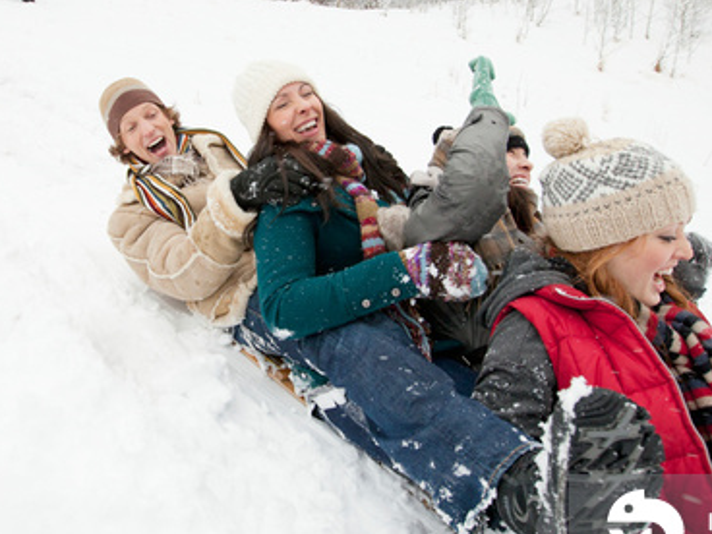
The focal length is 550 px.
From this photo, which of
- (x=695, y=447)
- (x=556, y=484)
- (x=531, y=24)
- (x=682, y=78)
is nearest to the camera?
(x=556, y=484)

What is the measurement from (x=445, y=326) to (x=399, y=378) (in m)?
0.51

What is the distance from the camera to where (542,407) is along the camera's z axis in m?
1.66

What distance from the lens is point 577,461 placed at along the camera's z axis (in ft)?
4.56

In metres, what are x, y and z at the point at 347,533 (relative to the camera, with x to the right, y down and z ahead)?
(-0.04, 0.84, 1.79)

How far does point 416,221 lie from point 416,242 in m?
0.08

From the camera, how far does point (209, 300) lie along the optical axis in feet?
7.79

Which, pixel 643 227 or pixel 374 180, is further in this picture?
pixel 374 180

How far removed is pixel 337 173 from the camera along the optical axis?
7.17ft

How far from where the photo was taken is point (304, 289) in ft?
6.01

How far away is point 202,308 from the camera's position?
7.86 feet

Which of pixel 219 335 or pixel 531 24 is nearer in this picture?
pixel 219 335

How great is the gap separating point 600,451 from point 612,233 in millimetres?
748

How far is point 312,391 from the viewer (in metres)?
2.14

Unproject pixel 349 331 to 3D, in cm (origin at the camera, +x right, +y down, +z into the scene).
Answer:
(-4, 21, 186)

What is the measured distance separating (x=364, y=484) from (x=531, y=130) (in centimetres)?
475

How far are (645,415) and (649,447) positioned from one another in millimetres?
76

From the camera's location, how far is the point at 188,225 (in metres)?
2.41

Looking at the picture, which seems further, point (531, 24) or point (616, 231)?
point (531, 24)

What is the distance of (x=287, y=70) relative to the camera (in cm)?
228

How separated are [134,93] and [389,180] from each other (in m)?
1.46

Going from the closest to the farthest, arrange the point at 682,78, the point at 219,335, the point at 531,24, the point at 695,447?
the point at 695,447 → the point at 219,335 → the point at 682,78 → the point at 531,24

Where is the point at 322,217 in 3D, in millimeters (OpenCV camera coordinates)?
(-144, -192, 2099)
